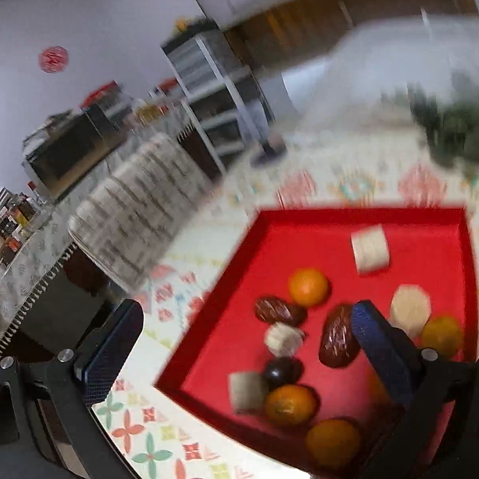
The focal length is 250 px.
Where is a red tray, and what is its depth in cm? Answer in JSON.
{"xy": [429, 242], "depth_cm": 19.0}
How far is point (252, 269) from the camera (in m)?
0.272
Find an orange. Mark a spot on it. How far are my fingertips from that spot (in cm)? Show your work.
Where the fingertips would meet: pixel (247, 293), depth ≈ 13.1 cm
Orange: pixel (308, 287), depth ≈ 19.5 cm
Ahead = object depth - fingertip depth = 19.5 - 13.1 = 6.4 cm
Right of the fingertips ≈ 5.0 cm
Down from the fingertips ≈ 1.3 cm
Total distance = √(ahead² + right² + down²) = √(6.4² + 5.0² + 1.3²) = 8.2 cm
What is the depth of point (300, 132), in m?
0.447
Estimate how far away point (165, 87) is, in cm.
153.3
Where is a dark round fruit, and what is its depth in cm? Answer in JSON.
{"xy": [281, 371], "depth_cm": 15.2}
